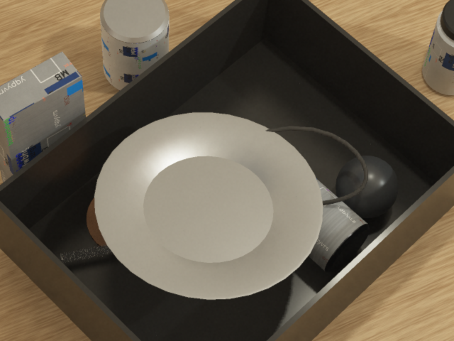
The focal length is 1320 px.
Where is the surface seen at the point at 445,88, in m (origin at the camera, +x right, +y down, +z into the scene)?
(0.247, -0.093, 1.490)

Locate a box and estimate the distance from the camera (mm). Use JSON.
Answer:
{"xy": [38, 111], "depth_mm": 1286}

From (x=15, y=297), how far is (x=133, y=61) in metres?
0.282

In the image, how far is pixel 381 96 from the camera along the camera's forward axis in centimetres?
141.6

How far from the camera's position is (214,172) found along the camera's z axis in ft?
4.422

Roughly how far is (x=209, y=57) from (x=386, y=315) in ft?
1.117

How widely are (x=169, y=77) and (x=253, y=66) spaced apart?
0.142 metres

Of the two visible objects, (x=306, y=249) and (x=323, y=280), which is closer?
(x=306, y=249)

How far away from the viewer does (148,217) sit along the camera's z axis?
1.309 metres

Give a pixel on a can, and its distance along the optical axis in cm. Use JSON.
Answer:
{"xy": [133, 38], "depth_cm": 139.3}

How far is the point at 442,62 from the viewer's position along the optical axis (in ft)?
4.772

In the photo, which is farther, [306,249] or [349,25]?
[349,25]

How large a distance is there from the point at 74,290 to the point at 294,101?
371 mm

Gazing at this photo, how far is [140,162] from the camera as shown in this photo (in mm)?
1340

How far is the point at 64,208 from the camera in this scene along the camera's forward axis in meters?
1.413

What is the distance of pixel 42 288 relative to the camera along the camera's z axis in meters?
1.362

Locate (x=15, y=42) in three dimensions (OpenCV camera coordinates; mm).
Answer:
(-243, -147, 1515)

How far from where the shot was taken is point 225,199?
1.329 meters

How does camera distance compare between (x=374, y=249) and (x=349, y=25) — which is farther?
(x=349, y=25)
